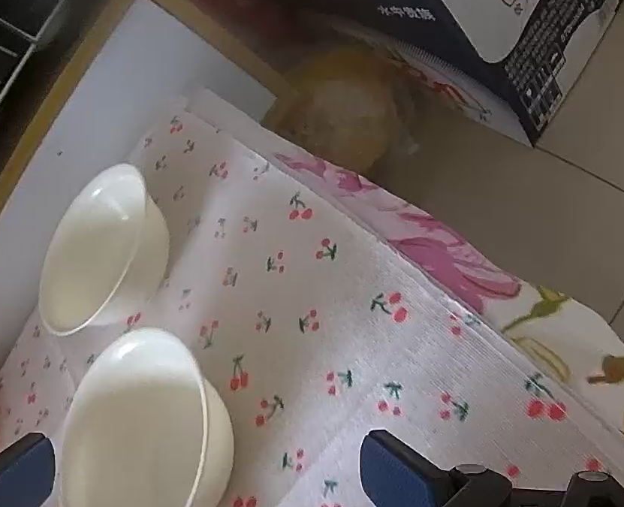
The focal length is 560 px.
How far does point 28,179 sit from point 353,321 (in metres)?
0.300

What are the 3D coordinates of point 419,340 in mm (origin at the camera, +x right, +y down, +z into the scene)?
(41, 32, 206)

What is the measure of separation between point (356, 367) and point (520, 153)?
1.411 feet

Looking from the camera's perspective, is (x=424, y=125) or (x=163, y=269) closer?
(x=163, y=269)

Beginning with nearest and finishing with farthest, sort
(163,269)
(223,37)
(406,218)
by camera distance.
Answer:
(406,218) < (163,269) < (223,37)

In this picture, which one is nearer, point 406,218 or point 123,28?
point 406,218

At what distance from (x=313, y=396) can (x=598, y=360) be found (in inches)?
4.54

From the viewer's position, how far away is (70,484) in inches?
9.58

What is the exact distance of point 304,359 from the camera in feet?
0.779

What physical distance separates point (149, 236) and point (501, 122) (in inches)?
16.01

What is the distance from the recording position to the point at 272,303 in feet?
0.861

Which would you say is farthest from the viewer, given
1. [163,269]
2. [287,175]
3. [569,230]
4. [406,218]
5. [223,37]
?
[569,230]

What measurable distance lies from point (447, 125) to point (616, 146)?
20.5 cm

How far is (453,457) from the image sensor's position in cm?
18.0

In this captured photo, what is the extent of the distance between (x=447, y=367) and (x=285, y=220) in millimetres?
116

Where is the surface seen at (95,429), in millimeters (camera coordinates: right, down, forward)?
(-109, 90, 260)

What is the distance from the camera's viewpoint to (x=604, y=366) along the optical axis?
0.169m

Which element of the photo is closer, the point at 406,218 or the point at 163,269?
the point at 406,218

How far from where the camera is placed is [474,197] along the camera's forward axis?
584 millimetres

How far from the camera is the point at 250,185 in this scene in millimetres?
303

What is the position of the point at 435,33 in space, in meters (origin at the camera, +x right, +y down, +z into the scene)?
(0.113, -0.191, 0.456)

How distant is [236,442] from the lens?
0.797 ft

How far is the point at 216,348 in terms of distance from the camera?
0.905 ft
